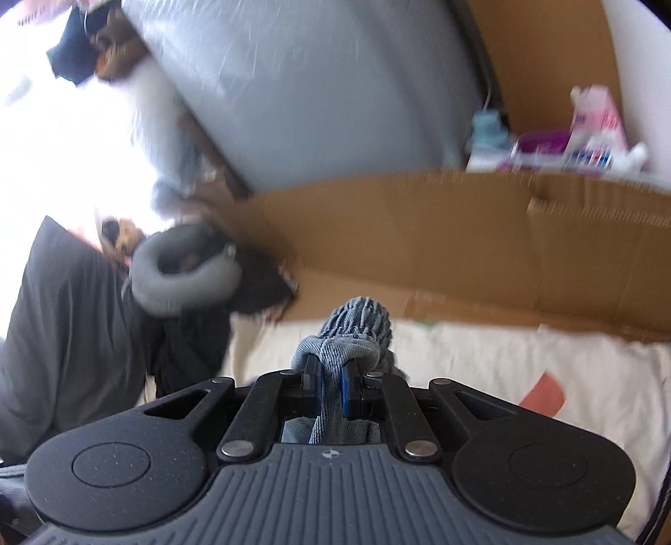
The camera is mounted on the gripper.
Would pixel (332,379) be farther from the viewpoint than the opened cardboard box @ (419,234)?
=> no
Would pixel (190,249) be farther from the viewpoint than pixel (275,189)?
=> yes
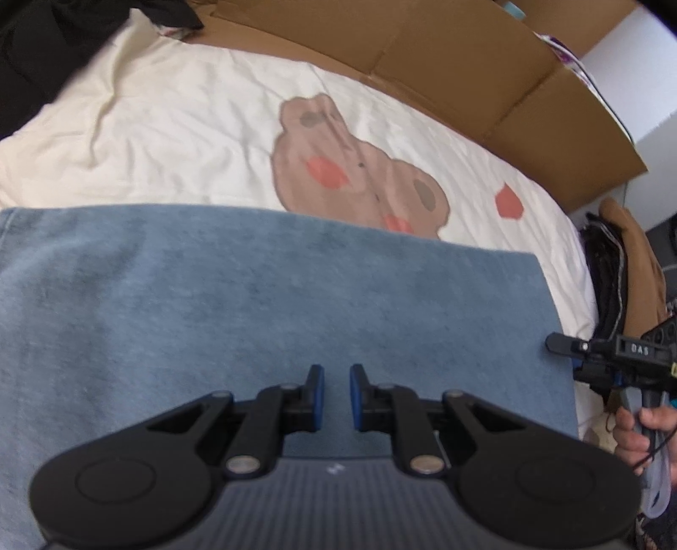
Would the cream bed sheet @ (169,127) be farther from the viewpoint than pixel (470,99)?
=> no
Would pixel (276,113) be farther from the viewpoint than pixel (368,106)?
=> no
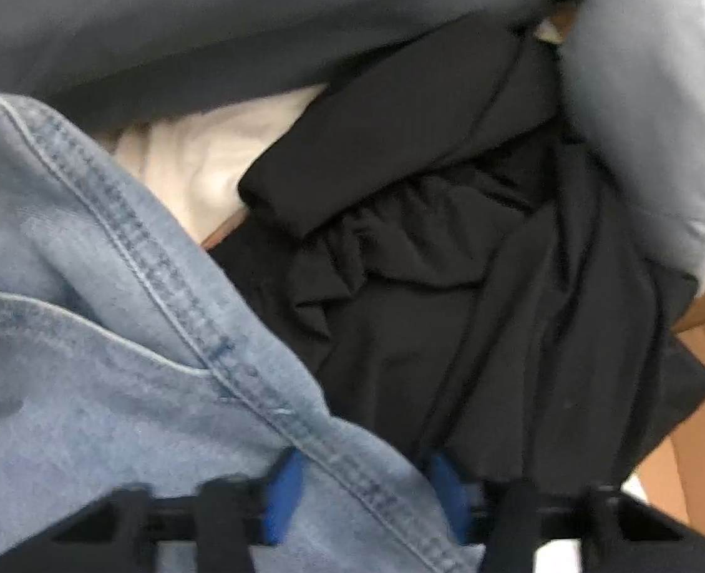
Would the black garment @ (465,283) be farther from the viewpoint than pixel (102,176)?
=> yes
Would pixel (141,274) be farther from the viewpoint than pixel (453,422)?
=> no
